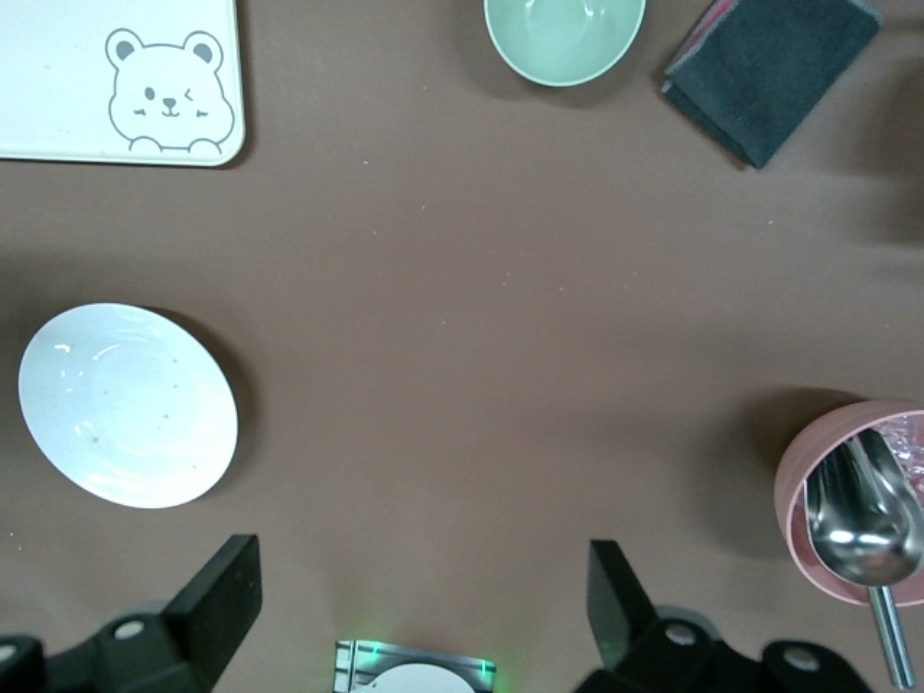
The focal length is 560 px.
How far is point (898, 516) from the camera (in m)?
0.504
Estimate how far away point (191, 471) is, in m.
0.589
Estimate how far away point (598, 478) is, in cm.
58.5
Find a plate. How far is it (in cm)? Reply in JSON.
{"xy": [126, 400], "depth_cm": 58.6}
